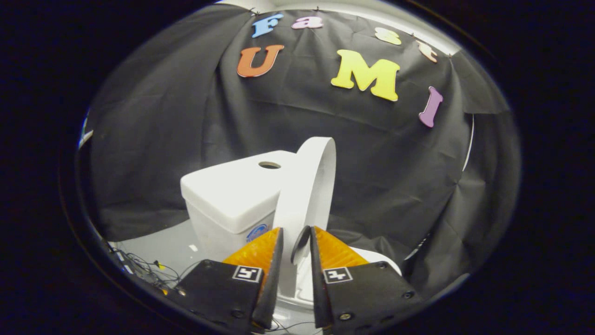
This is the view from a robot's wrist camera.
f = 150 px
distance camera the point at <236, 122>
Measure in centimeters. Roughly is fine. about 94 cm
Tell me the distance between the camera and the point at <300, 117>. Measure in centimeters. Roughly is fine. about 87 cm
What's the depth of the tank at <232, 195> in this frame (centimeters)? Roughly is fine. about 16 cm
Need to know the nearer one: the point at <347, 63> or the point at <357, 220>. the point at <347, 63>
Find the real distance, not the image one, between the point at <236, 122> and the tank at <232, 195>. Measure in centimeters. Roughly is fine. about 96 cm
camera to the point at <291, 224> longer than camera to the point at <219, 267>? Reply YES or NO. YES
What's the z-distance of the point at <422, 167> from the camera (centimeters)? Roughly is fine. about 74 cm
